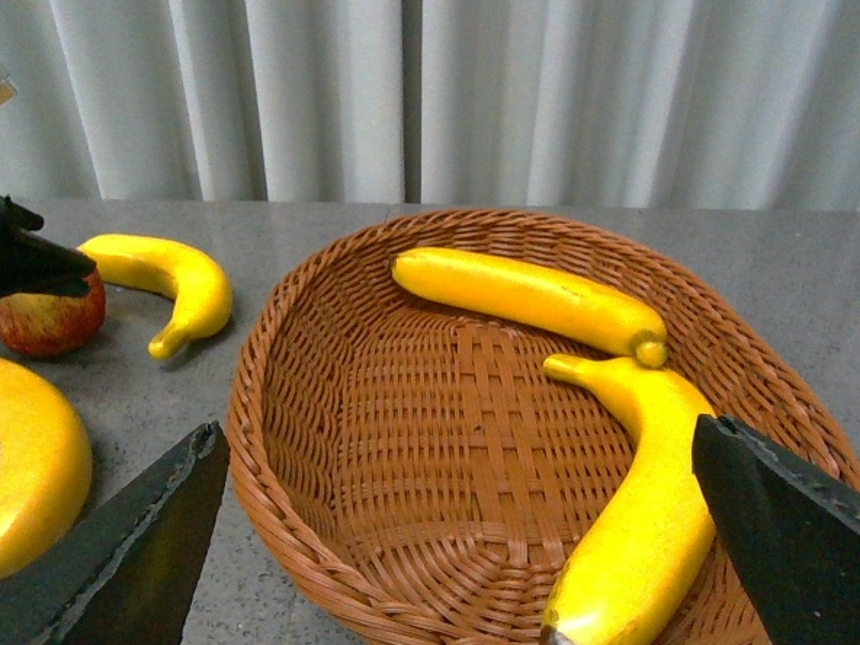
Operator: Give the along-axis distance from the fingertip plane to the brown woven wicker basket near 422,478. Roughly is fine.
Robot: Around 0.13 m to go.
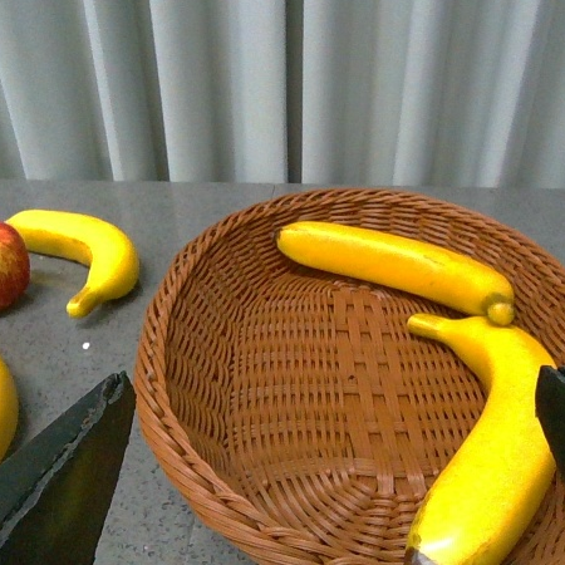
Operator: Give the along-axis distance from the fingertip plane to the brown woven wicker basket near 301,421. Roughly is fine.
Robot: Around 0.13 m to go.
